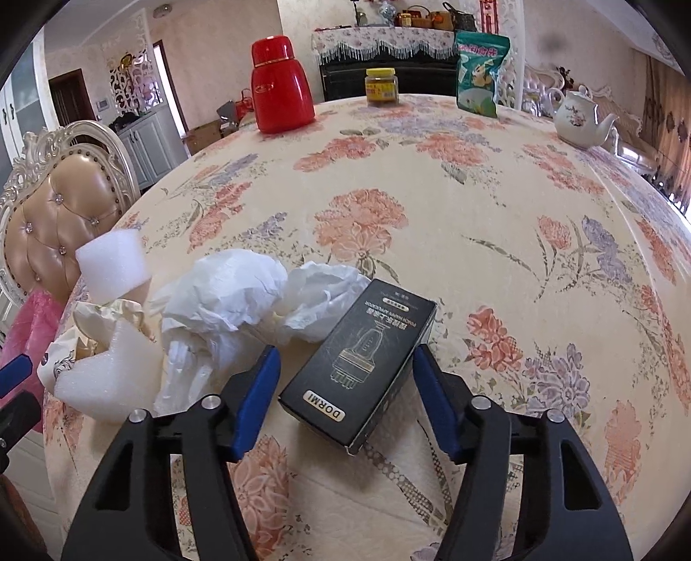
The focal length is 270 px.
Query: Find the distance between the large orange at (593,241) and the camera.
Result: I don't see the large orange anywhere in the frame.
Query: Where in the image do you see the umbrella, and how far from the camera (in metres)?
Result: This photo doesn't show any umbrella.
Query: Do you see a black box anywhere?
Result: yes
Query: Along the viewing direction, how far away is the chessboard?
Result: I don't see a chessboard.
